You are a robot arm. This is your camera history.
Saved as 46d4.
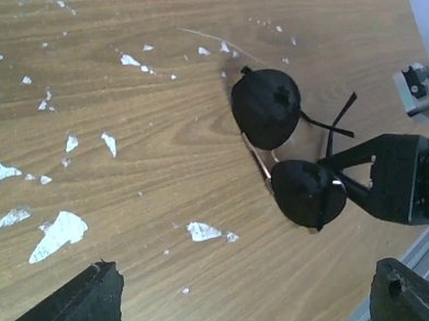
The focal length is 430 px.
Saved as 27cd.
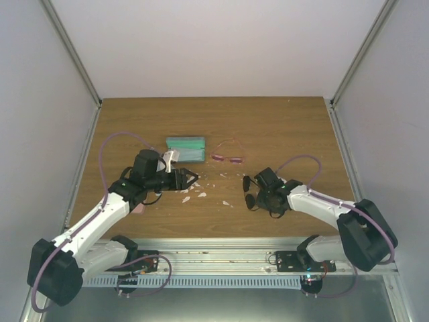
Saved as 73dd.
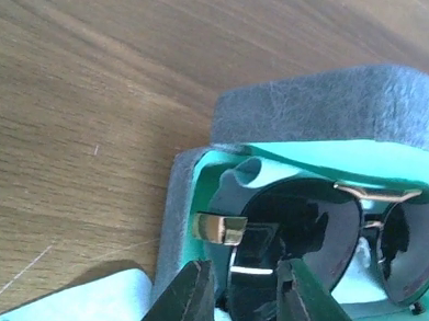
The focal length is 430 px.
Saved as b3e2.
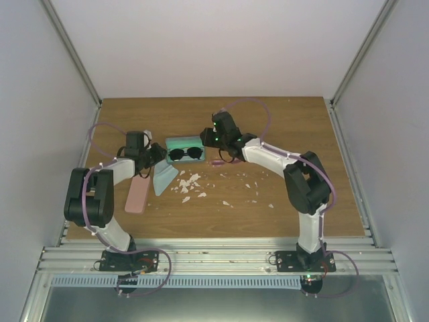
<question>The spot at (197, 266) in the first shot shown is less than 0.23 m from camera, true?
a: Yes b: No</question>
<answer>b</answer>
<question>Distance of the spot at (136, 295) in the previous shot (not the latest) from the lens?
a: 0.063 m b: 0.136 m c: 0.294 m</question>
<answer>b</answer>
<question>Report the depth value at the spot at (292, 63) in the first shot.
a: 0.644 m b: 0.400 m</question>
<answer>b</answer>
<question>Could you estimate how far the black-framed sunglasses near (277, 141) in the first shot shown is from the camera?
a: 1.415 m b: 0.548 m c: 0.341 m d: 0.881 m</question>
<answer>c</answer>
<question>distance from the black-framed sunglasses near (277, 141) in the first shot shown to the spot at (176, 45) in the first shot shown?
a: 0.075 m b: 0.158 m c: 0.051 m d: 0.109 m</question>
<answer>d</answer>
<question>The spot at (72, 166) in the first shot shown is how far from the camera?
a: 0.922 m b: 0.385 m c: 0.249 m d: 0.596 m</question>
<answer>c</answer>
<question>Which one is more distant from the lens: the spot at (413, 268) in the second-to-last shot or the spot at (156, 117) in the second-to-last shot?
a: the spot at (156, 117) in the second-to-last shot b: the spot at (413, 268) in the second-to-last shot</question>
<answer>b</answer>
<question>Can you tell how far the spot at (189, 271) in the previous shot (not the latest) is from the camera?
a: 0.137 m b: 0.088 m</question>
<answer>b</answer>
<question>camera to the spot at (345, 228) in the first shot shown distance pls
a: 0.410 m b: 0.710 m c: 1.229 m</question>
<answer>a</answer>
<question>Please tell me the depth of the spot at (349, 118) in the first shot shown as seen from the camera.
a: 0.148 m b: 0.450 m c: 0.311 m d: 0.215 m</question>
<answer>b</answer>
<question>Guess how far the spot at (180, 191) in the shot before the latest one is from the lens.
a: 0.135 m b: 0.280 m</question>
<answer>a</answer>
